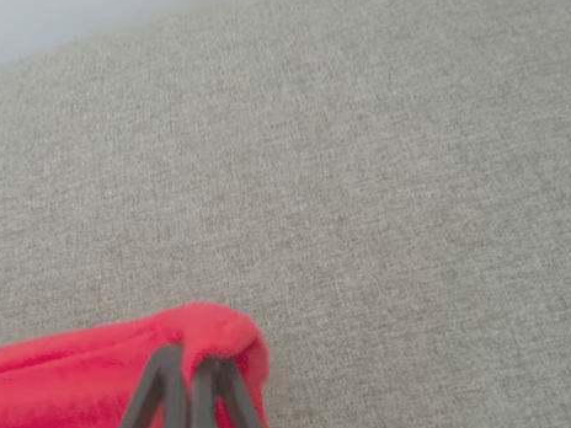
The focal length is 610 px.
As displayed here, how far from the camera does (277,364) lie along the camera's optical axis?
0.162 meters

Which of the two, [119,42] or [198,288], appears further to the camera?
[119,42]

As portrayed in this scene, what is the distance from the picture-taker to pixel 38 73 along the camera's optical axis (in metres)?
0.245

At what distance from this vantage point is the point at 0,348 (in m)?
0.166

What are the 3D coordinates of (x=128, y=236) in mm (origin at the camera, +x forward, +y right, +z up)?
(189, -50, -6)

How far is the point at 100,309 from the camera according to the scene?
0.571ft

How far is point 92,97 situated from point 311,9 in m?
0.087

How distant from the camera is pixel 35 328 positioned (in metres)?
0.171

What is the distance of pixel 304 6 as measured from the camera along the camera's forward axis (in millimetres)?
247

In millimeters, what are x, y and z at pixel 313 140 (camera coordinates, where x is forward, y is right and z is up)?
(206, 8, 23)

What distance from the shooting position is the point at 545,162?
19.6 centimetres

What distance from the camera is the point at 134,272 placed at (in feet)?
0.593

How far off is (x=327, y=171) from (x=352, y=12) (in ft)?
0.237

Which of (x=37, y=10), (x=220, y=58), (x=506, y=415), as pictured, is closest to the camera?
(x=506, y=415)

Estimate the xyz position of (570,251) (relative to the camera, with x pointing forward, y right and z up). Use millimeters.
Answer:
(178, 78, -11)

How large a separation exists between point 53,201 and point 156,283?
0.168ft

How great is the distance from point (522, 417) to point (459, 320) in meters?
0.030

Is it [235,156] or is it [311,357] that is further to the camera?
[235,156]

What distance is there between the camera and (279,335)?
0.167 m

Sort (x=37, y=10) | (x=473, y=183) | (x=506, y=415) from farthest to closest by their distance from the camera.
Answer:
(x=37, y=10) → (x=473, y=183) → (x=506, y=415)

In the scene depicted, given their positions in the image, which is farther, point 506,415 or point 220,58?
point 220,58

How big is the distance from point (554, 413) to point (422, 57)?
0.125m
